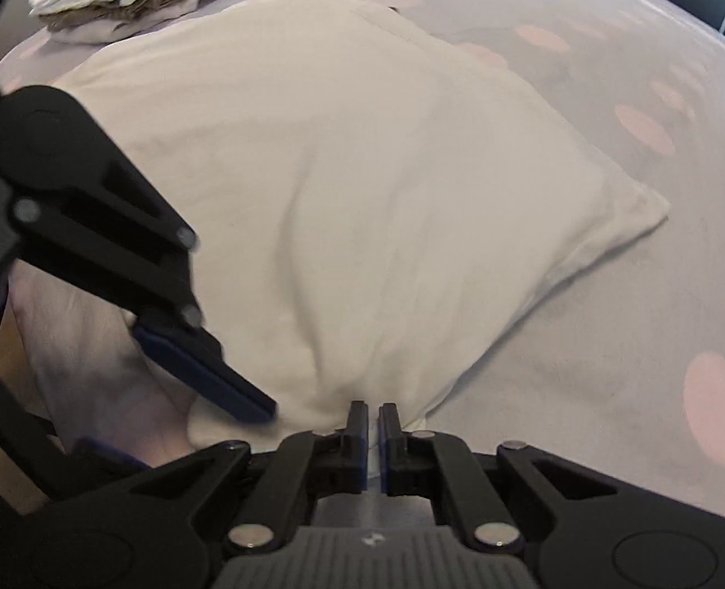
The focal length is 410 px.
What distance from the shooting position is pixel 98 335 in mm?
169

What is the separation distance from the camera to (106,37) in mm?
378

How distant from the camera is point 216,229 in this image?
18.0 cm

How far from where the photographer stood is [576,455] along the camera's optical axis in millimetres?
150

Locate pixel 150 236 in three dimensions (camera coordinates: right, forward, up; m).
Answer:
(-0.066, 0.119, 0.019)

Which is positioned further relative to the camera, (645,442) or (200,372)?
(645,442)

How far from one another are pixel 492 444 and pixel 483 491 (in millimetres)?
92

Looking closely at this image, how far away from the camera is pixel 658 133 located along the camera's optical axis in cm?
28.2

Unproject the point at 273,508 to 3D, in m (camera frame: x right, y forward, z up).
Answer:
(-0.015, 0.062, -0.035)

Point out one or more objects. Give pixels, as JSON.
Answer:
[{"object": "cream garment", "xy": [359, 189]}]

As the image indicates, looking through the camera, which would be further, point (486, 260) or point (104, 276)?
point (486, 260)

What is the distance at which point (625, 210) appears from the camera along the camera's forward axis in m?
0.216

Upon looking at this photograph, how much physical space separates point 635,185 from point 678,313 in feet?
0.314

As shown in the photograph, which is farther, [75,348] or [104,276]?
[75,348]

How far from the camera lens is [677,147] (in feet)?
0.901

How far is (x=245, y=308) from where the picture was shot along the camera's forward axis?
17.1 centimetres

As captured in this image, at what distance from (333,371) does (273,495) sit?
0.250 ft

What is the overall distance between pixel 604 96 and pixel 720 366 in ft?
0.842
